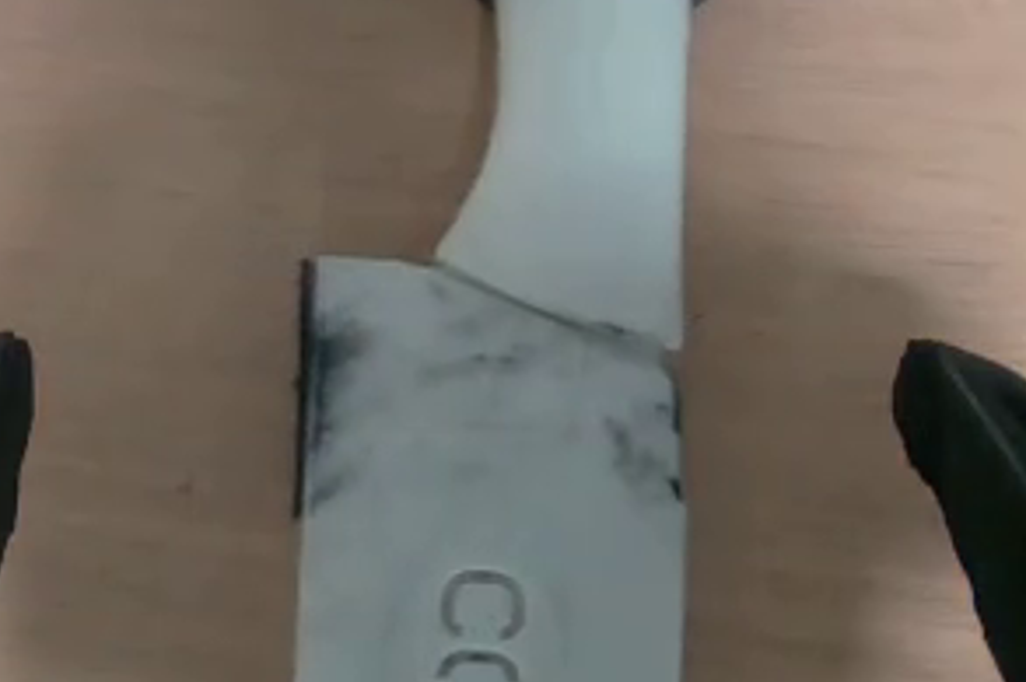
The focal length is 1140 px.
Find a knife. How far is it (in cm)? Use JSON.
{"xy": [488, 389], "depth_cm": 13.0}
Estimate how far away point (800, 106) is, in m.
0.16
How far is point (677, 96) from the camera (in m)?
0.14
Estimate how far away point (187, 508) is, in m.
0.15
